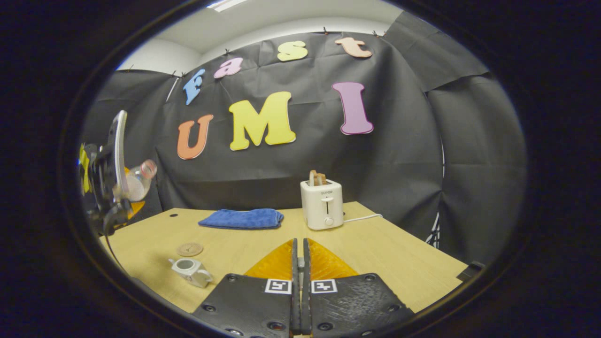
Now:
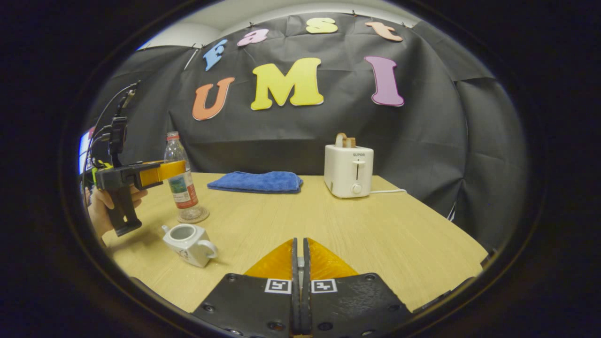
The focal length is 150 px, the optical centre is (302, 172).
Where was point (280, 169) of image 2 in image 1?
[262, 205]
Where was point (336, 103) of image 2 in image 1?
[307, 139]
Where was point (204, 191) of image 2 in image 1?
[196, 229]
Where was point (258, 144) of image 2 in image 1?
[240, 182]
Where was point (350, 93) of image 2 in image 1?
[319, 127]
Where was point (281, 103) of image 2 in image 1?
[257, 143]
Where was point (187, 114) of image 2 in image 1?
[172, 152]
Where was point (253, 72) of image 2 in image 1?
[229, 109]
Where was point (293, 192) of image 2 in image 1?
[273, 227]
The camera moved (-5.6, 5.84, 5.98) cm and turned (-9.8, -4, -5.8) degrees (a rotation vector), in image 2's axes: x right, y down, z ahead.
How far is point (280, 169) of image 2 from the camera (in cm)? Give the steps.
Match in image 1: (262, 205)
Lens distortion: small
With the camera's turn undone = (262, 205) rotated by (9.8, 4, 5.8) degrees = (272, 175)
Shift in x = 272 - 280 = -8 px, too small to triangulate
Depth ≈ 72.6 cm
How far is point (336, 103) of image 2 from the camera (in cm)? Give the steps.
Match in image 1: (307, 139)
Lens distortion: too large to triangulate
Depth ≈ 59.4 cm
